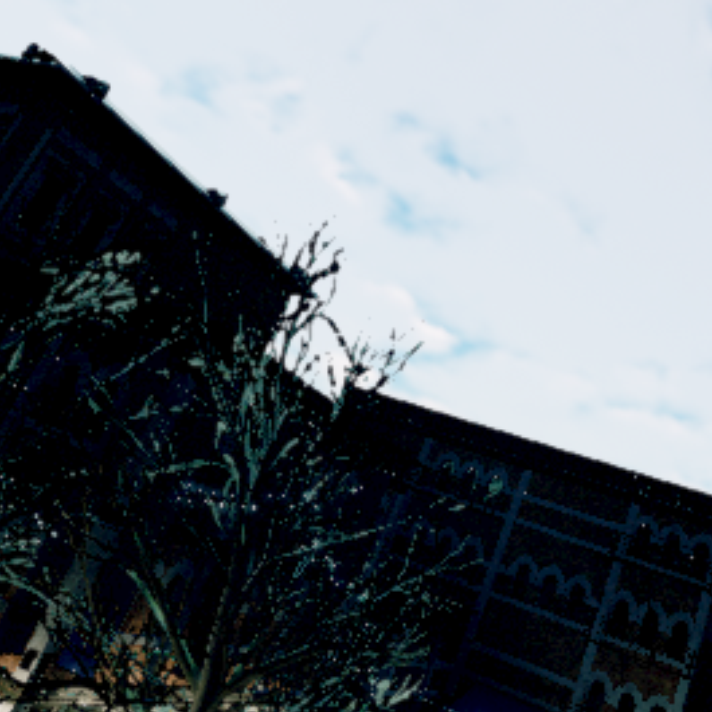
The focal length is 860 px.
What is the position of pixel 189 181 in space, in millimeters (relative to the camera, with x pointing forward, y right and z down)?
(24182, -4121, -4731)

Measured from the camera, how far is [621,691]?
26.8m

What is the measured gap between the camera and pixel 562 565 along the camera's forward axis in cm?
2892

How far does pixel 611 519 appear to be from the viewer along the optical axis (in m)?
28.7

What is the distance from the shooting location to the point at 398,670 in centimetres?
2602

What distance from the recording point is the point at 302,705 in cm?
1002

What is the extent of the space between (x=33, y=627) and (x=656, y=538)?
63.2ft

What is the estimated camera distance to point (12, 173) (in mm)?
20794

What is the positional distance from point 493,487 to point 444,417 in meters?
3.24

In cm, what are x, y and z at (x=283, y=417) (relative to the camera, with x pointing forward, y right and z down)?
(1074, -70, 70)

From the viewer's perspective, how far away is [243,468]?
9922 mm

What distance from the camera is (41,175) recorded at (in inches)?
850

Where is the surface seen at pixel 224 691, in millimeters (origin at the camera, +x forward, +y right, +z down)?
(9401, -1116, 3253)

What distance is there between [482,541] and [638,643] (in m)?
6.19

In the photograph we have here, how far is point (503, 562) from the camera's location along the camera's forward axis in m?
29.9

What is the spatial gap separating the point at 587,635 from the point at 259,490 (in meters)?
20.4
